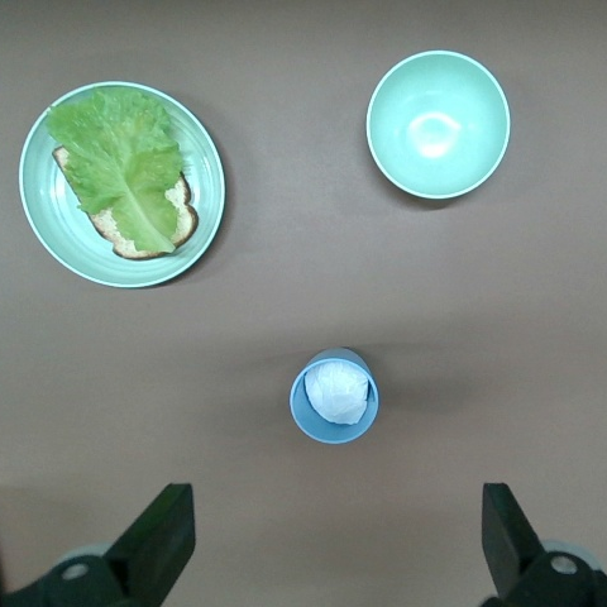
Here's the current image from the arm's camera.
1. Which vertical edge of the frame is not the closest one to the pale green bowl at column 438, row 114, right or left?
left
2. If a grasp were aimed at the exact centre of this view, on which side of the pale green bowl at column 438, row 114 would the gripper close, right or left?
left
